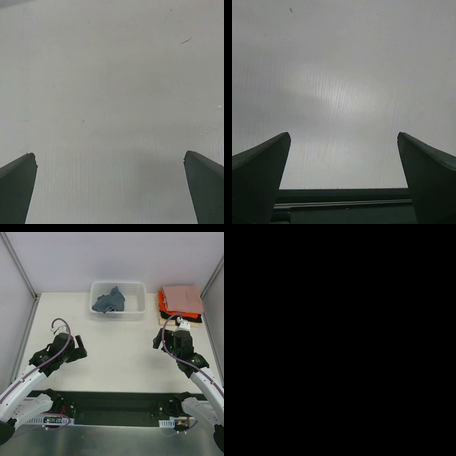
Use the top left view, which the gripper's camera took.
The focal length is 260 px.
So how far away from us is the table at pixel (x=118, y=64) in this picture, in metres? Depth: 0.336 m.
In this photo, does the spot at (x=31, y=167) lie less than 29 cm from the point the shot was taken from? Yes
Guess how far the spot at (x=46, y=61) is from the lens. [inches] About 14.4 in.
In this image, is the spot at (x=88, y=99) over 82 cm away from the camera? No
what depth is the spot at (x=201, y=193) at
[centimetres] The camera is 12.1 cm from the spot at (x=201, y=193).
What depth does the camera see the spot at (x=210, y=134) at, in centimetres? Depth: 29.0 cm.
